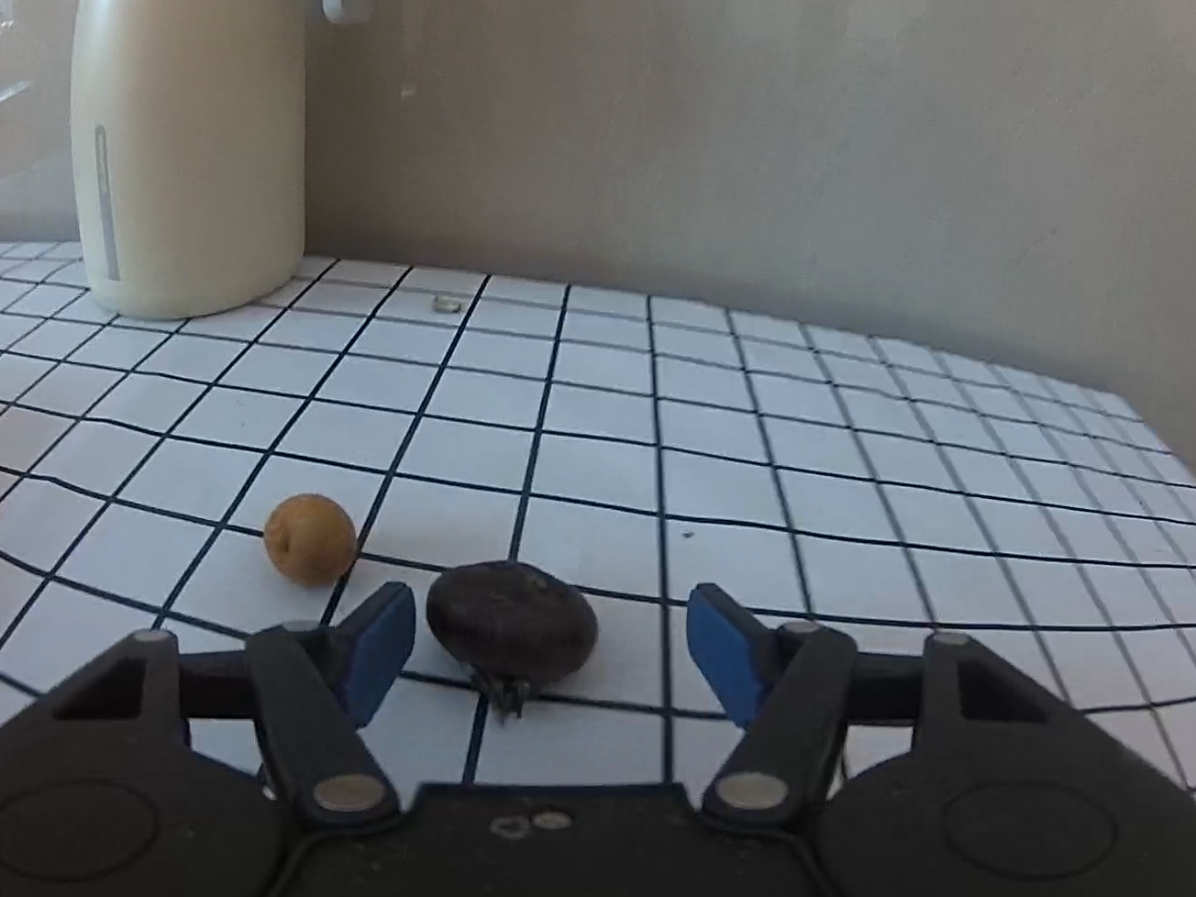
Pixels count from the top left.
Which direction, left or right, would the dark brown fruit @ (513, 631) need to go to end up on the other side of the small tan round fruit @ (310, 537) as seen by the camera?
left
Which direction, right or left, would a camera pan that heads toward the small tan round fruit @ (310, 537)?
left
